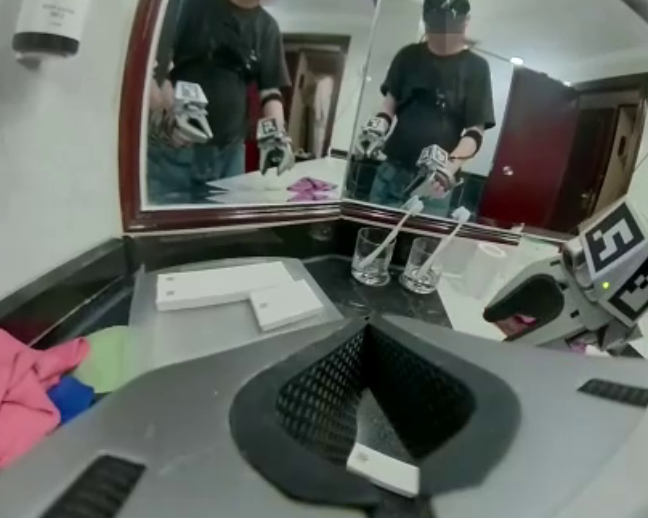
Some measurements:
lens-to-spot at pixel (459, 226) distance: 46.3 cm
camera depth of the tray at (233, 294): 33.5 cm
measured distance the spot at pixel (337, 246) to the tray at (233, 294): 27.6 cm
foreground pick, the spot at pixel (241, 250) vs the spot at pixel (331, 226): The spot at pixel (241, 250)
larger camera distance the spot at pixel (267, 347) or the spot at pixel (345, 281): The spot at pixel (345, 281)
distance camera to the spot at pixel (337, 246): 55.1 cm
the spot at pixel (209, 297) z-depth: 31.8 cm
